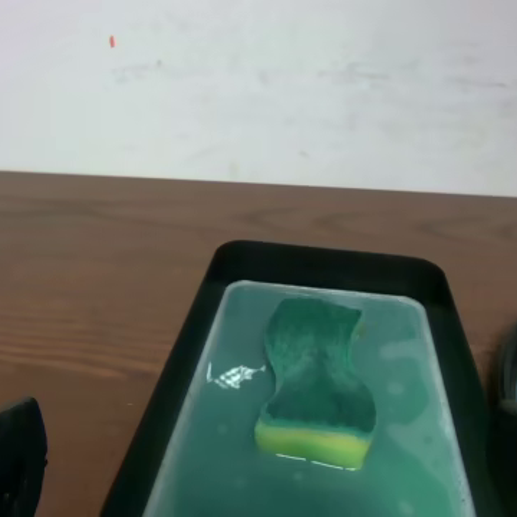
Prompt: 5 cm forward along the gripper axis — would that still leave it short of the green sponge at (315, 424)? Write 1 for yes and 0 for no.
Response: 1

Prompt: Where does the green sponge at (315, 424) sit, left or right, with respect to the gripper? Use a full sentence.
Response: To reach the green sponge at (315, 424), the hand has to go right.

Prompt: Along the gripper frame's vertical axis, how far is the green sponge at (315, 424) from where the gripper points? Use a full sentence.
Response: For the arm to point straight at the green sponge at (315, 424), its up/down shift in the gripper frame is 12.3 cm down.

